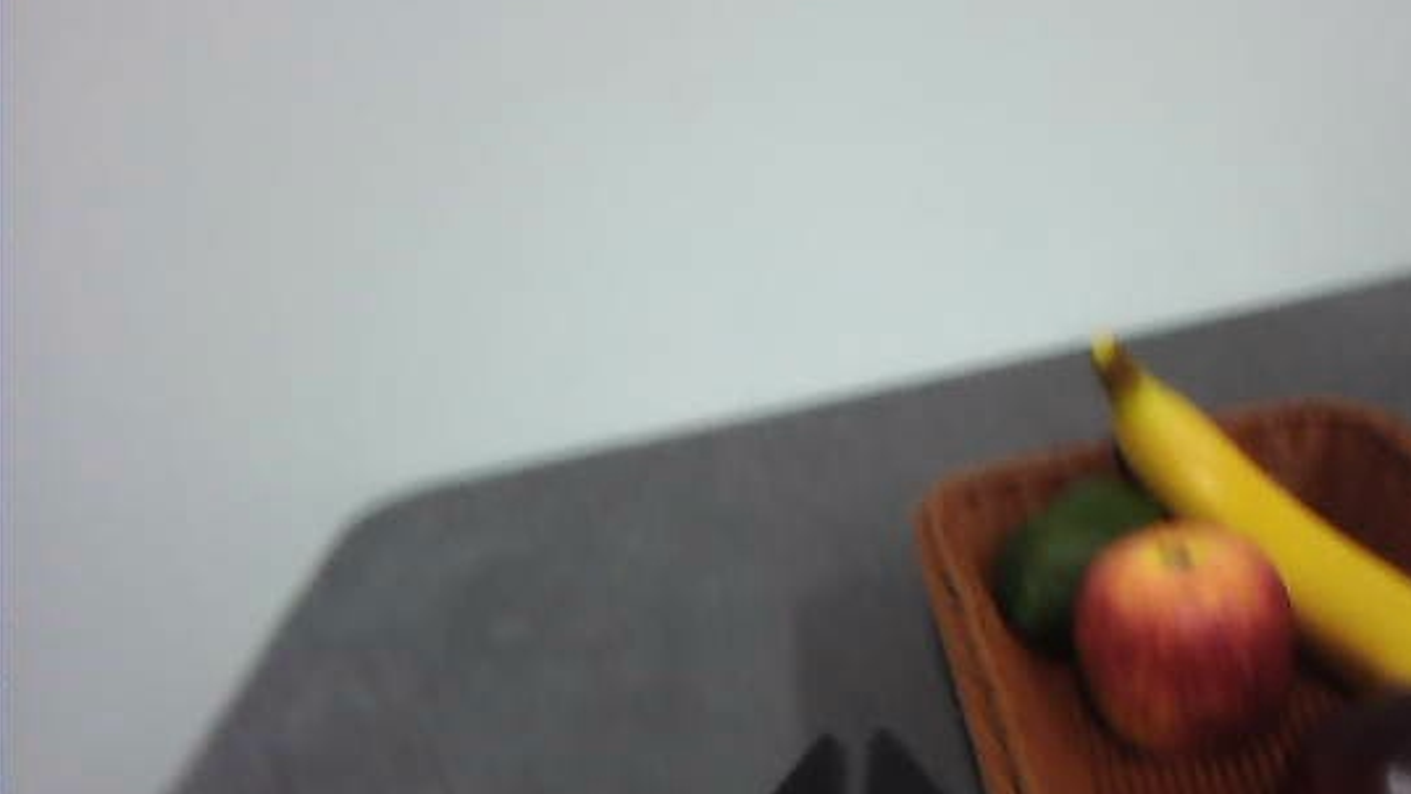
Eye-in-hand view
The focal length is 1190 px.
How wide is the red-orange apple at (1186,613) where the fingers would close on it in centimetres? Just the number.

6.5

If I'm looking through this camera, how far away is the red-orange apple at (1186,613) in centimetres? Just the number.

36.2

